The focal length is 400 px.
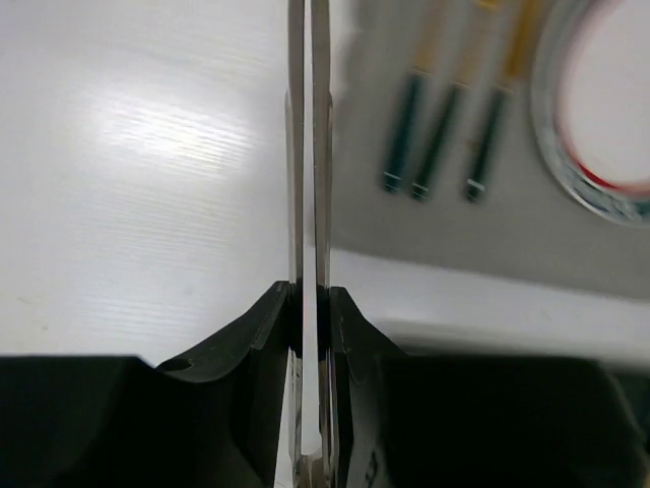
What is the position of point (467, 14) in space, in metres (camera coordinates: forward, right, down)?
(0.258, 0.093, -0.152)

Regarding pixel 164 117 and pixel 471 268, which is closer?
pixel 164 117

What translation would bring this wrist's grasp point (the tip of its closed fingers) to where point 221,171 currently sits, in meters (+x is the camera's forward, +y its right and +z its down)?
(0.124, -0.065, -0.069)

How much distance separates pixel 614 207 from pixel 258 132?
26.8cm

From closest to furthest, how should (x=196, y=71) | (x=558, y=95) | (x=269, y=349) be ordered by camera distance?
(x=269, y=349), (x=196, y=71), (x=558, y=95)

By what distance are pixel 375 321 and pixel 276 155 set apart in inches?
5.98

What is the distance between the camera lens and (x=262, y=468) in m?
0.097

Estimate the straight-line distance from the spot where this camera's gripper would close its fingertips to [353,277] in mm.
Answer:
163

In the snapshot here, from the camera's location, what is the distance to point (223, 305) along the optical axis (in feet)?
0.993

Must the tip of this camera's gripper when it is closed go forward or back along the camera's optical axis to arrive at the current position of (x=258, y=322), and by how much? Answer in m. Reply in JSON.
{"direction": "back", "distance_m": 0.046}

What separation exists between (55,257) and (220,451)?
27.5 centimetres

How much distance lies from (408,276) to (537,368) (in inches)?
11.27

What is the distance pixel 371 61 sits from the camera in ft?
0.842

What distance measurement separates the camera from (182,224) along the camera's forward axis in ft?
0.921

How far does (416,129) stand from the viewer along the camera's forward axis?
275 millimetres

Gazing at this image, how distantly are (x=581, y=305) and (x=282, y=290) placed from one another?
317 millimetres

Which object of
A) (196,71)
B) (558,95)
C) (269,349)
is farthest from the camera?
(558,95)

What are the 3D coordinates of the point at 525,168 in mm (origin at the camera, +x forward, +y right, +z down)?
(294, 149, -59)

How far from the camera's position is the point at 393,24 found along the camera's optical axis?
9.93 inches

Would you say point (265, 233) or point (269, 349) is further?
point (265, 233)

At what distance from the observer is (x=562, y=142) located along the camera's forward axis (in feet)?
0.951

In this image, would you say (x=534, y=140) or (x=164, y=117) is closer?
(x=164, y=117)

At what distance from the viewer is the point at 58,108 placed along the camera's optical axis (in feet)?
0.822

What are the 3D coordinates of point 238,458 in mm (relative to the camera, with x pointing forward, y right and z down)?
(72, -16, 38)

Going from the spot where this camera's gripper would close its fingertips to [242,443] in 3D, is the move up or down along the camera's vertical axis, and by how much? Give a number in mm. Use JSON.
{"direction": "down", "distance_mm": 20}

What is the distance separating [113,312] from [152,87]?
162 millimetres

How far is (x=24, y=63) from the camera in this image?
9.52 inches
